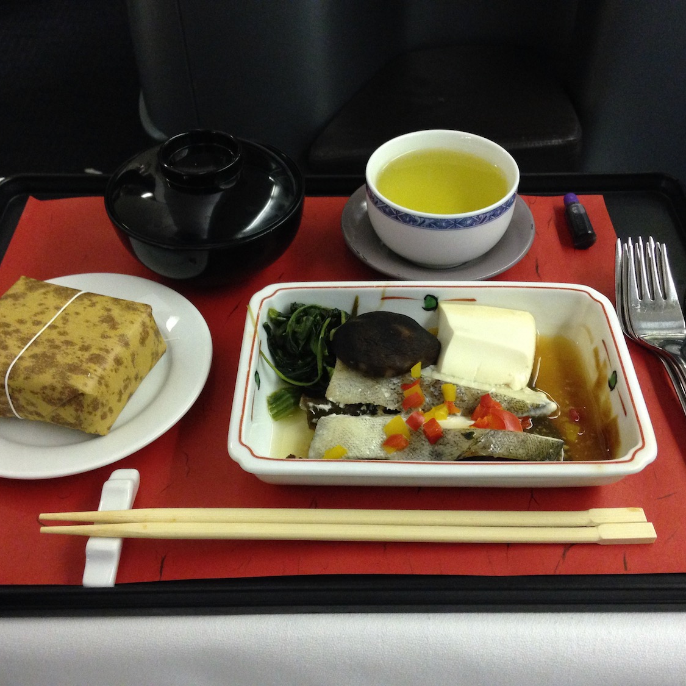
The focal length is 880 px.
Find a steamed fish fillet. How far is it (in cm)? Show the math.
Location: (422, 451)
Endpoints: (313, 436), (561, 449)
Span in the image = sqrt((561 - 313)**2 + (449 - 436)**2) = 248 px
True span ~ 8.7 cm
Depth = focal length * true span / span in the image = 880 * 8.7 / 248 = 30.9 cm
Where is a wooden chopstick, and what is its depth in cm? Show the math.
Location: (364, 526)
Endpoints: (39, 517), (652, 526)
Span in the image = sqrt((652 - 39)**2 + (526 - 517)**2) = 613 px
True span ~ 20.4 cm
Depth = focal length * true span / span in the image = 880 * 20.4 / 613 = 29.3 cm
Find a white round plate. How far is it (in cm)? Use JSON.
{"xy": [72, 444], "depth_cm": 32.0}
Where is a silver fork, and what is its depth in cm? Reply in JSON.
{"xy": [668, 342], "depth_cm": 35.4}
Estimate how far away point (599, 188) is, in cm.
44.0
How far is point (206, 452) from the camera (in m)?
0.327
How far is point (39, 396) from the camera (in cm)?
31.1
